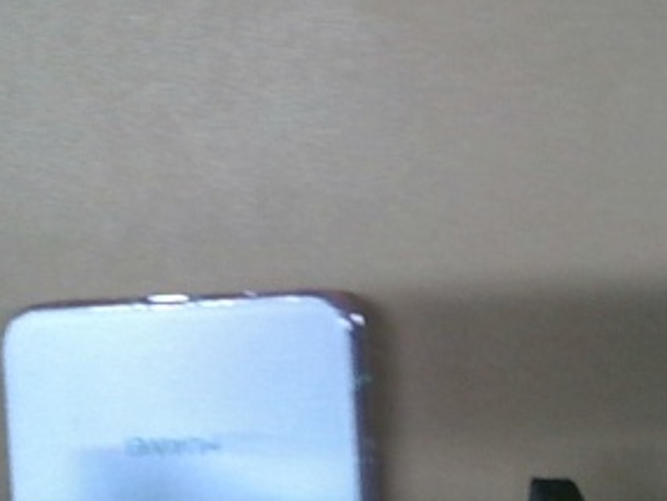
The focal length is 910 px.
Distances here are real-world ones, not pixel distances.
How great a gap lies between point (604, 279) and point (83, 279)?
0.366ft

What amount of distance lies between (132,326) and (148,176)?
0.04 m

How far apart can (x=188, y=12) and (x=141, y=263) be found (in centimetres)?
5.6

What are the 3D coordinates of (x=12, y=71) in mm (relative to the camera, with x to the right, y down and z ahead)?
(-72, -41, 201)

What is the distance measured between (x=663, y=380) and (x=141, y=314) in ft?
0.35

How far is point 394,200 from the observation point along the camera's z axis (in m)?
0.19

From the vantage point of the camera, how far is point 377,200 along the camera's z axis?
191 mm

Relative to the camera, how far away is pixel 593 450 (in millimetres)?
187

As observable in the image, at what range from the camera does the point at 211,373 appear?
18.1 centimetres

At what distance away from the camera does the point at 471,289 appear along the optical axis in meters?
0.19

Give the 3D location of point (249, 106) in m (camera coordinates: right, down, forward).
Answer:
(-0.018, -0.031, 0.194)

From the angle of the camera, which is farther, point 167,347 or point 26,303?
point 26,303

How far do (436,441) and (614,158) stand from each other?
0.226 ft

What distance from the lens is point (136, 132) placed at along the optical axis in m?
0.20

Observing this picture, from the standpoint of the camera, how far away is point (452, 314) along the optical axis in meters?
0.19

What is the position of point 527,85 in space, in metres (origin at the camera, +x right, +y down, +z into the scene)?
(0.040, -0.034, 0.186)

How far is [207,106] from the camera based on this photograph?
19.5cm

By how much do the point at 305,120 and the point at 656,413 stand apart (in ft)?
0.31

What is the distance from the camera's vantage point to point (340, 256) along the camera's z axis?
0.19 m
